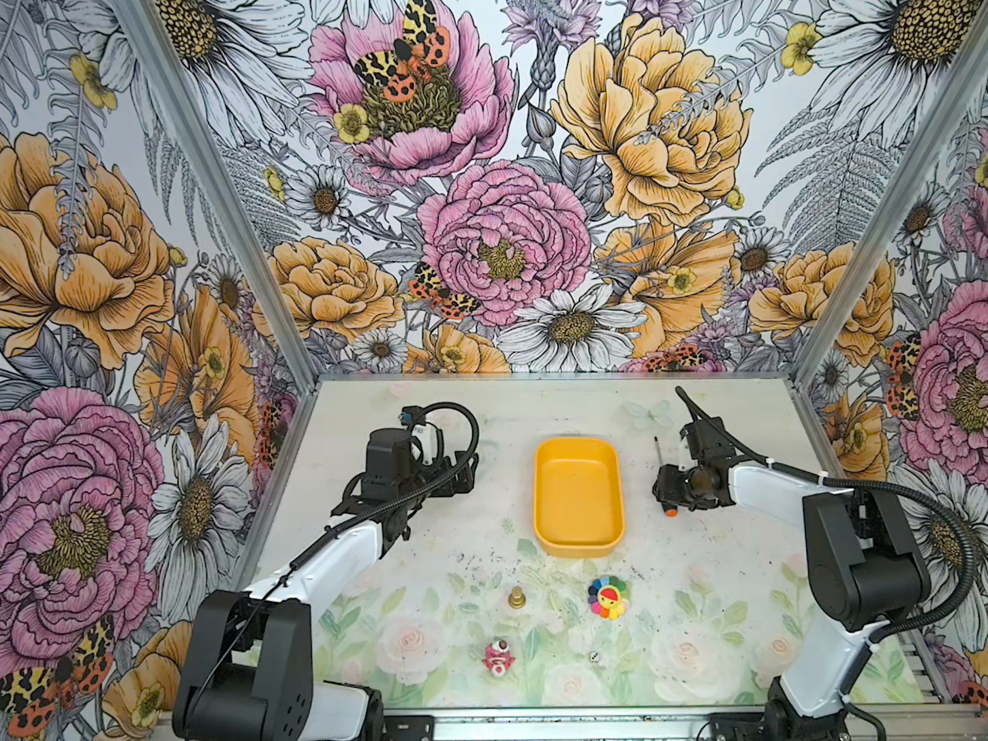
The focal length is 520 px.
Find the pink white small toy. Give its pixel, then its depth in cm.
(497, 658), 78.8 cm
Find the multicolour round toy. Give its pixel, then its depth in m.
(608, 598), 0.885 m
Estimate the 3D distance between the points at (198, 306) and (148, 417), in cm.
22.0
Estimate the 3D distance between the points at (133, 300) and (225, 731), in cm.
60.9
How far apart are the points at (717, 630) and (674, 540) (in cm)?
16.9
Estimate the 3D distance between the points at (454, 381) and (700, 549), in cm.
67.3
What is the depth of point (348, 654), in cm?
83.9
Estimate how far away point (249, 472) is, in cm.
102.8
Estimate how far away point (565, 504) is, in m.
1.010
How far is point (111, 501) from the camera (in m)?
0.691
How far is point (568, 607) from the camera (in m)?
0.886
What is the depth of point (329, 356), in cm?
123.8
